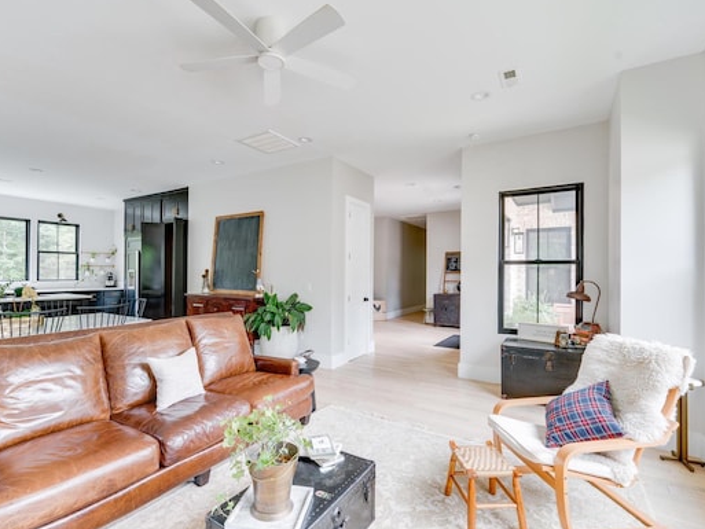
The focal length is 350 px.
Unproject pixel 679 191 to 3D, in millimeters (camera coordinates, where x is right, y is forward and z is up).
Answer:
(2381, 2727, 526)

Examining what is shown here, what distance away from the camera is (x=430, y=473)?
2.30 metres

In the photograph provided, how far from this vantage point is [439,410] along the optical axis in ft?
11.1

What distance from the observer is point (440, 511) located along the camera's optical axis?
6.32ft

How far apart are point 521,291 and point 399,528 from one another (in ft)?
10.5

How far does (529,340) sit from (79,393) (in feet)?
13.0

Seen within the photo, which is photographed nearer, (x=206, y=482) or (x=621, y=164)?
(x=206, y=482)

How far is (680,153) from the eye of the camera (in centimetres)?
273

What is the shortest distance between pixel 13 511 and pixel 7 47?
9.64 ft

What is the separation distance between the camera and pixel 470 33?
7.91 feet

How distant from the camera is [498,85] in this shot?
10.1 ft

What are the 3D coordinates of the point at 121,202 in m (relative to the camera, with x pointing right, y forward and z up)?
(-5.50, 8.22, 1.46)

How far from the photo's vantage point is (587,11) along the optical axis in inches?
88.7

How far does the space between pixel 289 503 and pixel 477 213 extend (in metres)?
3.86

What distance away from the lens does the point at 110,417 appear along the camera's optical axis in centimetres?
212

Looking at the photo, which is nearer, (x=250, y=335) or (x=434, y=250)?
(x=250, y=335)

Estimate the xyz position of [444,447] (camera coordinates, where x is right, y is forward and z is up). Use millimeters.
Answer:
(678, 2637, -1366)

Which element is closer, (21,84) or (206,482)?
(206,482)

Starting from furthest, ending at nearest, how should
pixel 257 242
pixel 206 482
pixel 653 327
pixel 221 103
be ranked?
pixel 257 242 > pixel 221 103 > pixel 653 327 > pixel 206 482

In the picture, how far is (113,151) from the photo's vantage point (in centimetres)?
466

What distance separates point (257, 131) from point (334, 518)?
378 centimetres

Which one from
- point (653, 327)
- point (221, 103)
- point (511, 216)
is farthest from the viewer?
point (511, 216)

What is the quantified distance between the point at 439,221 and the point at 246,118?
21.9 ft
